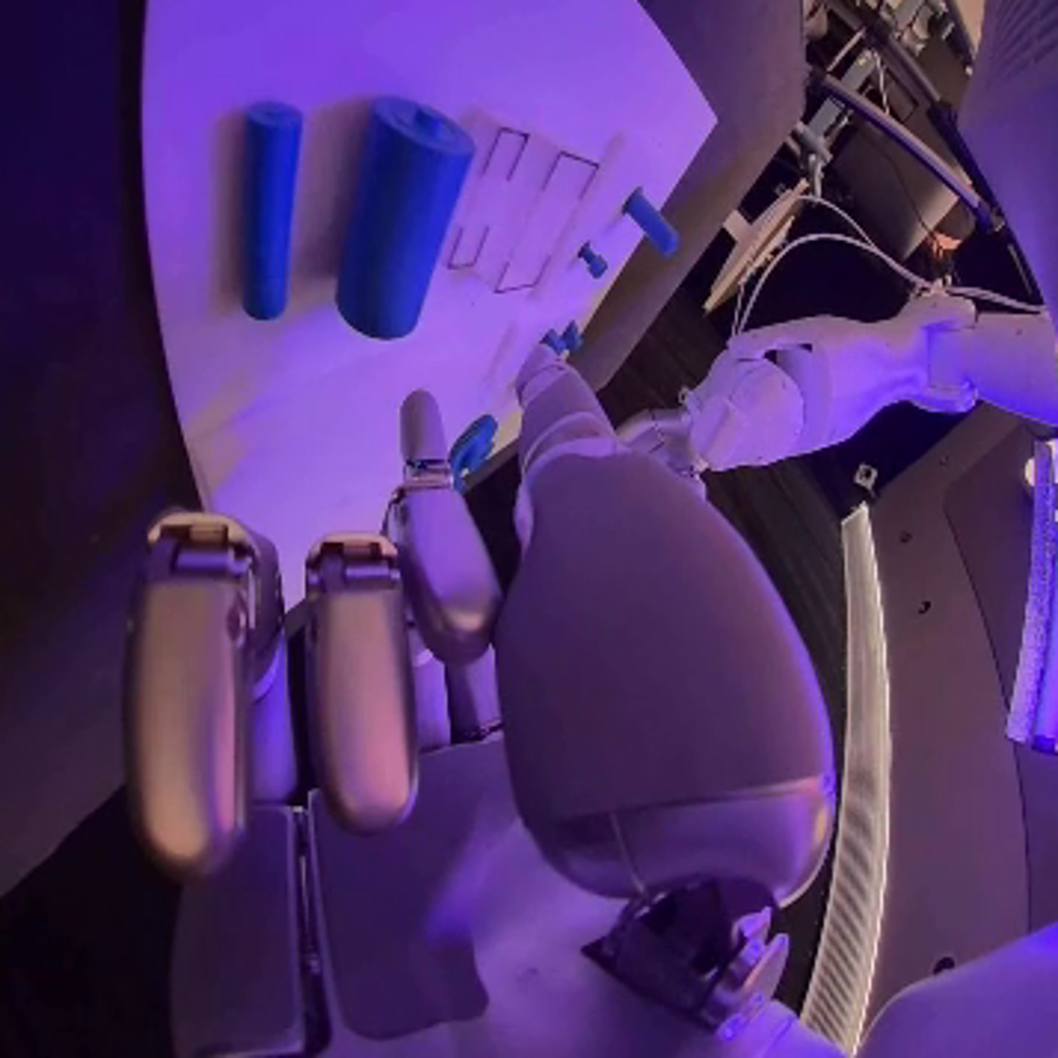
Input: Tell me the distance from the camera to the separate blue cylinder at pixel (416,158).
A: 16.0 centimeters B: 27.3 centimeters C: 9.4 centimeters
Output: C: 9.4 centimeters
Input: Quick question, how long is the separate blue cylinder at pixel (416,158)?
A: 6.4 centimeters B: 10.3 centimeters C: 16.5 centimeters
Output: A: 6.4 centimeters
